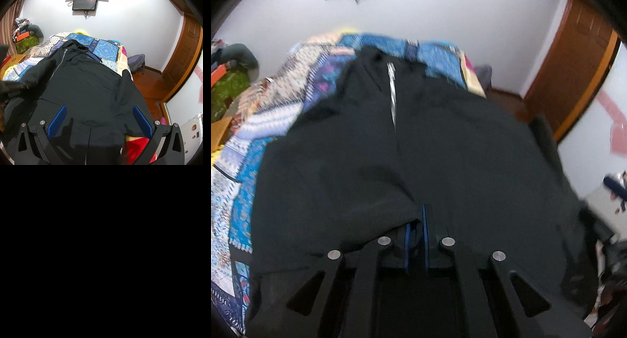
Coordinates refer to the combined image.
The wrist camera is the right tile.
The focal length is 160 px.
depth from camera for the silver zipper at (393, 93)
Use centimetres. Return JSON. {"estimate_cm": 22.9}
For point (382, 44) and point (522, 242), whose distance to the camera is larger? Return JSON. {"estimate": "point (382, 44)"}
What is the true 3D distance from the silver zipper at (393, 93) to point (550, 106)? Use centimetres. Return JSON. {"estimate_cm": 194.7}
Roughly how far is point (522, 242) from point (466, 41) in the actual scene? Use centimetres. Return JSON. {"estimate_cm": 158.8}
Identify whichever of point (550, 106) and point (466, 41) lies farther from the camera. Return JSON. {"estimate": "point (550, 106)"}
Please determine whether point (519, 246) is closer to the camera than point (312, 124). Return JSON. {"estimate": true}
